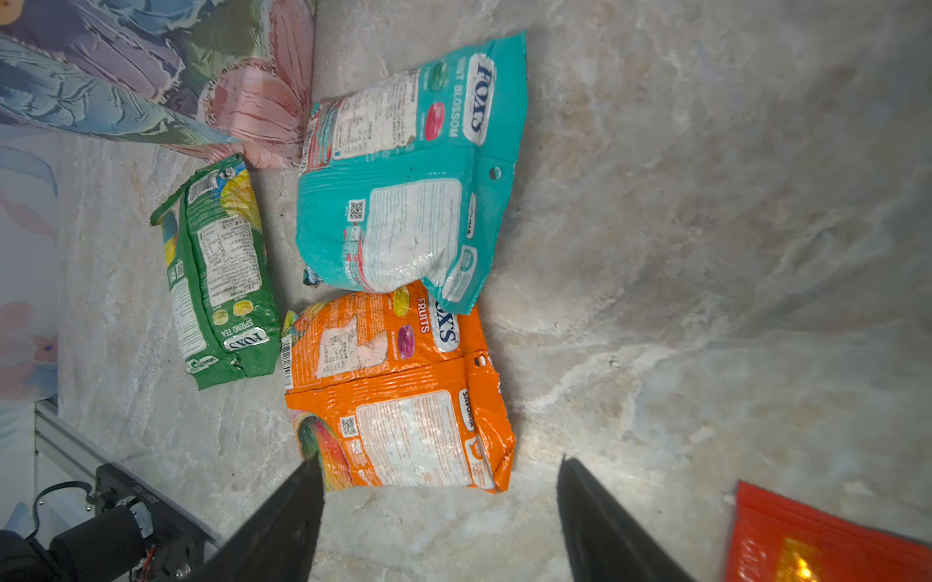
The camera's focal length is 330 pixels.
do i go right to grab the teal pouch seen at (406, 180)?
Nope
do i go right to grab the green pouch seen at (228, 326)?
Nope
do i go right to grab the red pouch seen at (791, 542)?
Yep
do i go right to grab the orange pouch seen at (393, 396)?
Nope
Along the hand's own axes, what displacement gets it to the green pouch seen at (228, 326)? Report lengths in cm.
16.2 left / 4.8 down / 15.5 forward
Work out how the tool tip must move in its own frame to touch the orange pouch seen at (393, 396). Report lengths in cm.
2.6 left / 4.9 down / 8.3 forward
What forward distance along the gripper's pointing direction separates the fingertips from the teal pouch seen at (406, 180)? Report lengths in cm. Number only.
11.3
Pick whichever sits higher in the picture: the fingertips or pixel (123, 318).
Pixel (123, 318)
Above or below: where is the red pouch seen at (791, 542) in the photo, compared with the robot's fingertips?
Below
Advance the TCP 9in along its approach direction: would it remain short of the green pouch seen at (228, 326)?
Nope
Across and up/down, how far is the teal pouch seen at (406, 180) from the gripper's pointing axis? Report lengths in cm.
1.6 left / 6.0 up
